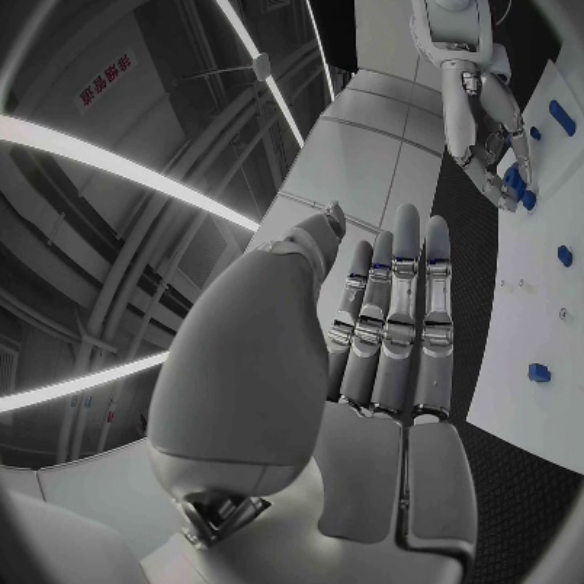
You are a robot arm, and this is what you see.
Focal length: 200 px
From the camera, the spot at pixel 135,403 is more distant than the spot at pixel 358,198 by 85cm.
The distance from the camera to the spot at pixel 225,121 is 211cm.
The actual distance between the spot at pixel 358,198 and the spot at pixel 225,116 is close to 193cm.
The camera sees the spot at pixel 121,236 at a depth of 180cm.
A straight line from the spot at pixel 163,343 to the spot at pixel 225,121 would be 273cm long.
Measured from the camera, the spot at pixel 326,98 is 352cm away.
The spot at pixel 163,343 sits 273cm from the camera.
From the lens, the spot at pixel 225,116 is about 209cm away.
